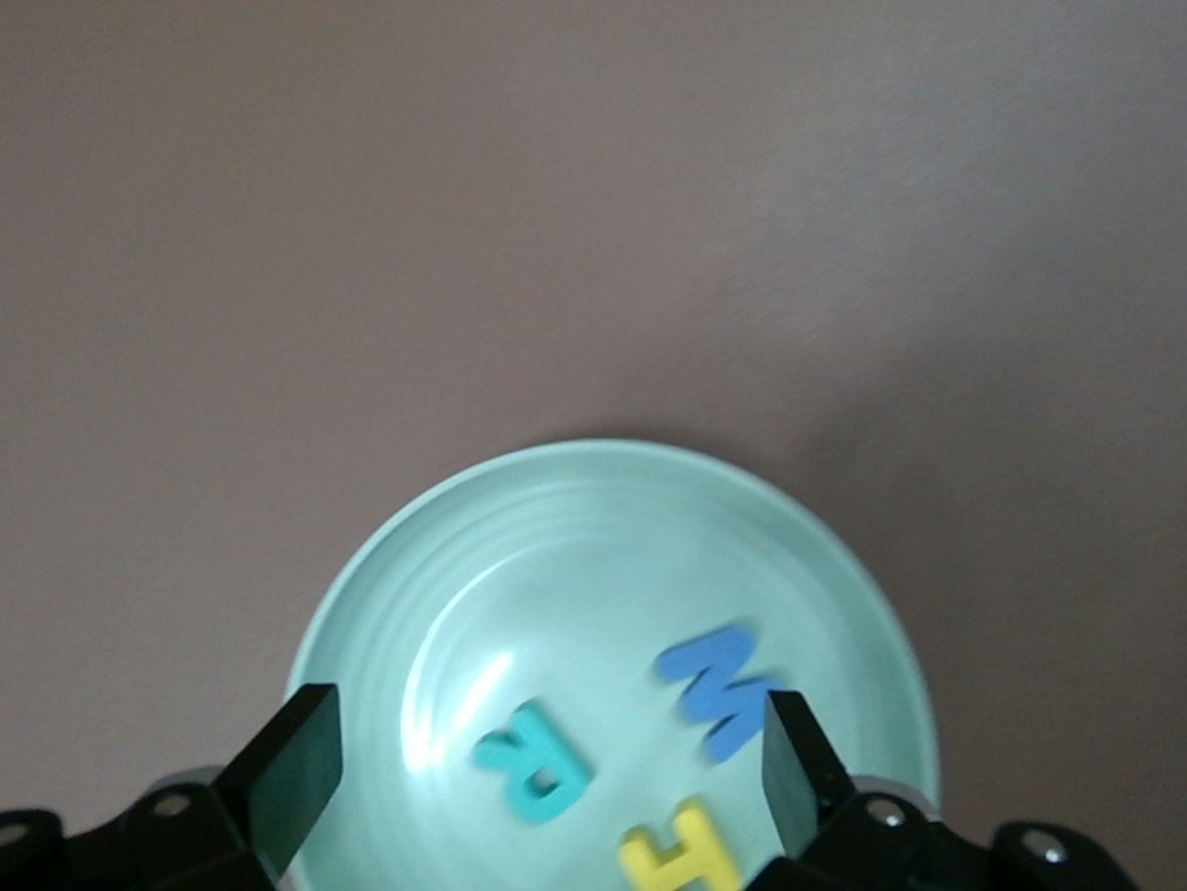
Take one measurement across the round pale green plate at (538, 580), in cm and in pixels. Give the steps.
True span ≈ 18.9 cm
Edges: (291, 674), (910, 656)
Span in the image = √((910 − 291)² + (674 − 656)²) = 619 px
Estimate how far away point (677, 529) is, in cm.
24.0
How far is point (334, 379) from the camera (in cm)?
26.1
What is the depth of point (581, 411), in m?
0.253
